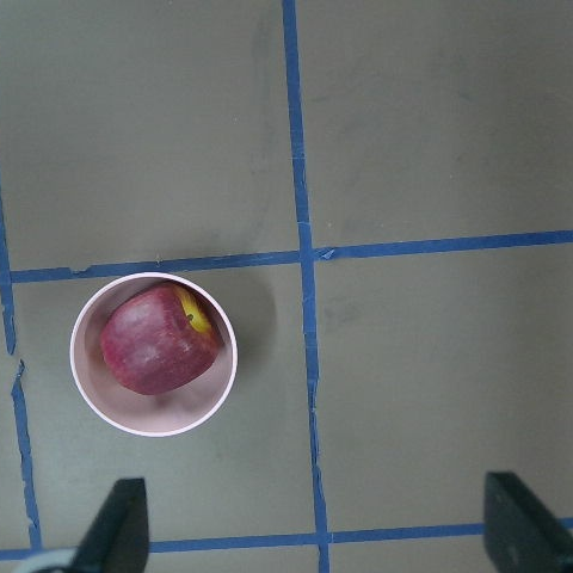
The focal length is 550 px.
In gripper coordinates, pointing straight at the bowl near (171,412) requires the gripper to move down.
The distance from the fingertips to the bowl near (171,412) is 27.5 cm.
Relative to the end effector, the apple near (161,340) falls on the left.
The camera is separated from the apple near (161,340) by 38.5 cm.
